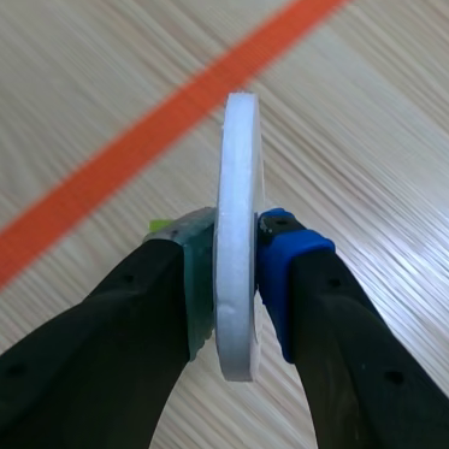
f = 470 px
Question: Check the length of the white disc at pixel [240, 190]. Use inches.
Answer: Roughly 2.5 in

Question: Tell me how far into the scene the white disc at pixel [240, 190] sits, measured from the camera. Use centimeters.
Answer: Roughly 9.8 cm

